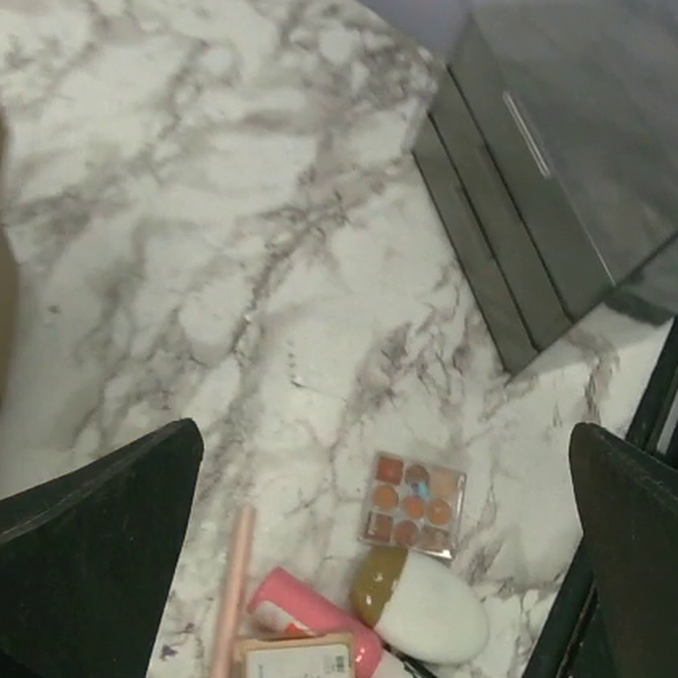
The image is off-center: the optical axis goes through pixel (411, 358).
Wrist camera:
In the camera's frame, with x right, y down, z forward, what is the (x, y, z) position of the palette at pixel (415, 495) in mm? (3, 100, 458)
